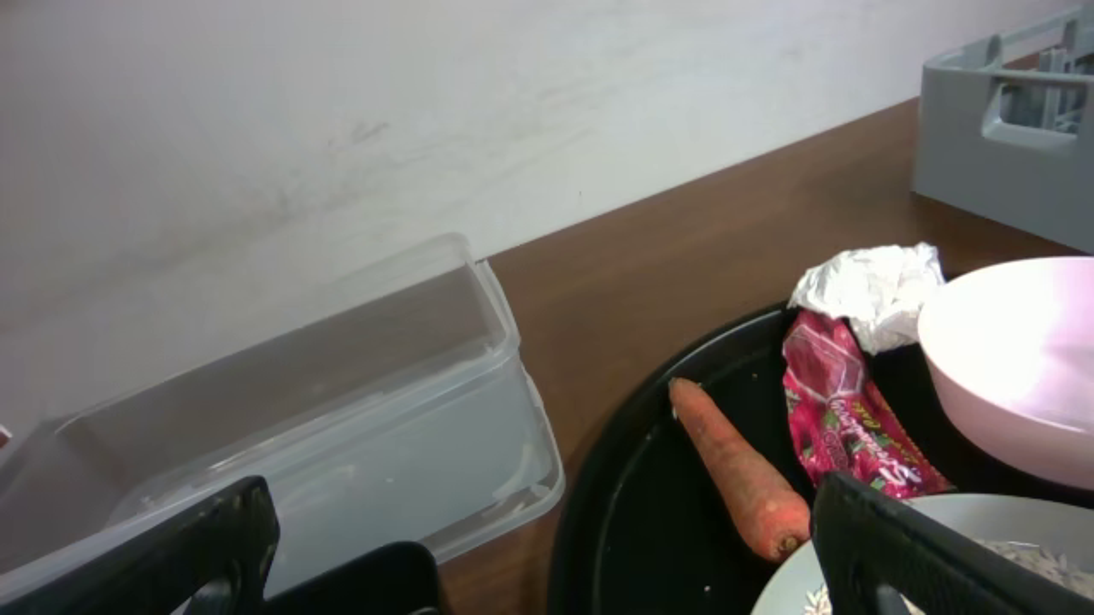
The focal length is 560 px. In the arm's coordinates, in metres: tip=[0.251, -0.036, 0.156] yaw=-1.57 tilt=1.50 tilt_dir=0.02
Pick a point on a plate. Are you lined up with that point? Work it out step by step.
Plate: pixel (985, 518)
Spot straight below the gripper: below the picture
Error right in the picture ≈ 0.132 m
Error up in the picture ≈ 0.077 m
Picture right, in the arm's axes = (cos(yaw), sin(yaw)) = (cos(-1.57), sin(-1.57)) = (0.001, -1.000)
Picture up, in the arm's axes = (-sin(yaw), cos(yaw)) = (1.000, 0.001)
Move = error right × picture right + error up × picture up = 0.132 × (0.001, -1.000) + 0.077 × (1.000, 0.001) = (0.077, -0.132) m
Goal = tip + move = (0.251, -0.036) + (0.077, -0.132) = (0.328, -0.168) m
Length of the move = √(0.077² + (-0.132)²) = 0.153 m
Lined up (within 0.02 m)? 0.153 ≥ 0.02, so no
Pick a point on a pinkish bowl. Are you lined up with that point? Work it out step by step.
Pinkish bowl: pixel (1009, 318)
Spot straight below the gripper: below the picture
Error right in the picture ≈ 0.207 m
Error up in the picture ≈ 0.176 m
Picture right, in the arm's axes = (cos(yaw), sin(yaw)) = (cos(-1.57), sin(-1.57)) = (0.001, -1.000)
Picture up, in the arm's axes = (-sin(yaw), cos(yaw)) = (1.000, 0.001)
Move = error right × picture right + error up × picture up = 0.207 × (0.001, -1.000) + 0.176 × (1.000, 0.001) = (0.176, -0.207) m
Goal = tip + move = (0.251, -0.036) + (0.176, -0.207) = (0.427, -0.243) m
Length of the move = √(0.176² + (-0.207)²) = 0.272 m
Lined up (within 0.02 m)? 0.272 ≥ 0.02, so no
